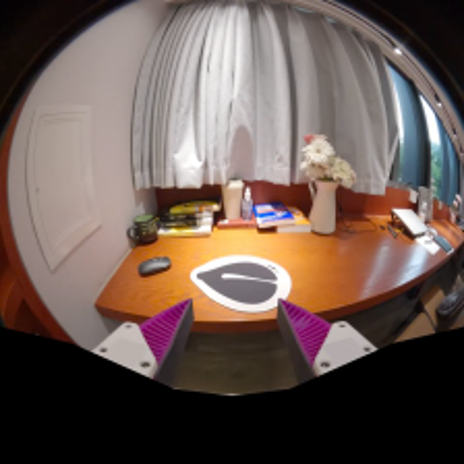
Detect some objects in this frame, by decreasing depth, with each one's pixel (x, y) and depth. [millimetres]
book: [224, 224]; 743 mm
book: [195, 206]; 742 mm
book: [274, 214]; 737 mm
clear plastic bottle: [247, 201]; 724 mm
book: [201, 218]; 710 mm
book: [301, 222]; 700 mm
book: [201, 228]; 696 mm
white pitcher vase: [322, 218]; 667 mm
dark green mug: [143, 230]; 606 mm
black computer mouse: [154, 266]; 484 mm
black and white mat: [239, 282]; 453 mm

